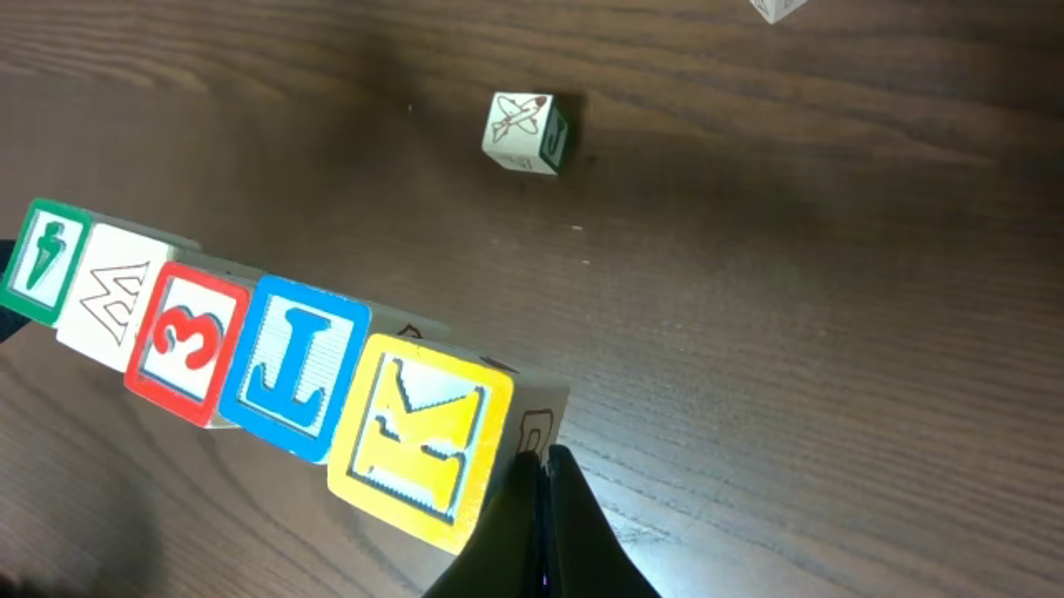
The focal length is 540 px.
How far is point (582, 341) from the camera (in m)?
0.254
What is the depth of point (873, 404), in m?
0.210
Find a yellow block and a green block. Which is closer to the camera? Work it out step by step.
Yellow block: pixel (423, 421), depth ~ 8.5 cm
Green block: pixel (57, 225), depth ~ 14.4 cm
Depths: 8.5 < 14.4
Closer to the camera: yellow block
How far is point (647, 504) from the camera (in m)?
0.235
